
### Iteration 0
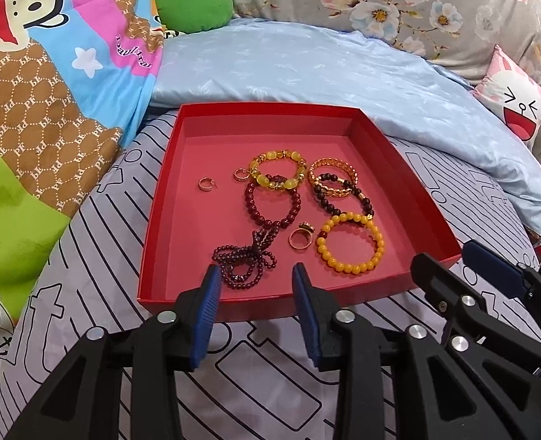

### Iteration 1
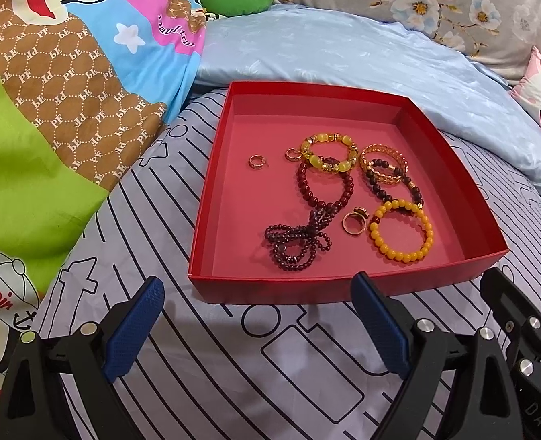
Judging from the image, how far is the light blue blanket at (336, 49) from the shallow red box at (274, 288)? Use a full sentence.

The distance of the light blue blanket at (336, 49) from the shallow red box at (274, 288) is about 49.7 centimetres.

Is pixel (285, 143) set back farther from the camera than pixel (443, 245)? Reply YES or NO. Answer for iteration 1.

YES

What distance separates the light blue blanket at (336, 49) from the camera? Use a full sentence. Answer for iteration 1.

The image puts the light blue blanket at (336, 49) at a depth of 41.1 centimetres.

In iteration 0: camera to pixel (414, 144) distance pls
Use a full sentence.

From the lens, pixel (414, 144) is about 34.6 centimetres away.

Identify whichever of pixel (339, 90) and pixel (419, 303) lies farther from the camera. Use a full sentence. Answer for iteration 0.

Of pixel (339, 90) and pixel (419, 303), the camera is farther from pixel (339, 90).

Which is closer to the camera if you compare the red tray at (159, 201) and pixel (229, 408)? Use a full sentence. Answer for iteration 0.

Comparing the red tray at (159, 201) and pixel (229, 408), the smaller distance from the camera belongs to pixel (229, 408).

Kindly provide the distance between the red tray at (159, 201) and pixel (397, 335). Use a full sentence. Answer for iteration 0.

Measured point to point, the red tray at (159, 201) and pixel (397, 335) are 17.4 centimetres apart.

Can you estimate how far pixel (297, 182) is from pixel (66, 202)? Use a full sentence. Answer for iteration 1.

The segment joining pixel (66, 202) and pixel (297, 182) has a length of 24.3 centimetres.

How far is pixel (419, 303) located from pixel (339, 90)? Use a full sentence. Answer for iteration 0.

The estimated distance from pixel (339, 90) to pixel (419, 303) is 35.3 centimetres.

